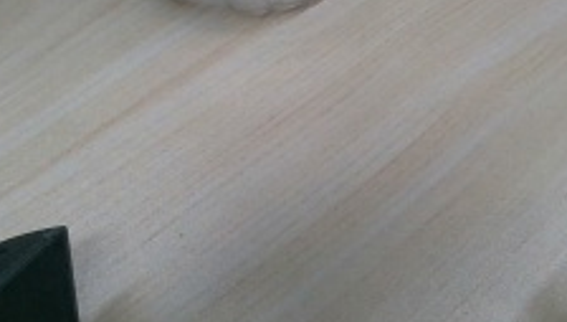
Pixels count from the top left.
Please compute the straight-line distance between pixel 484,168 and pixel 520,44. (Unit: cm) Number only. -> 3.8
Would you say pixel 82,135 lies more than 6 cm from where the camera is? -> yes
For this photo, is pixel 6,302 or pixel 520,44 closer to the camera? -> pixel 6,302
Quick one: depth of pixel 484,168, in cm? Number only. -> 11.6
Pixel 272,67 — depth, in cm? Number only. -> 13.2
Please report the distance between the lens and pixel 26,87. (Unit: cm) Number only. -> 13.1
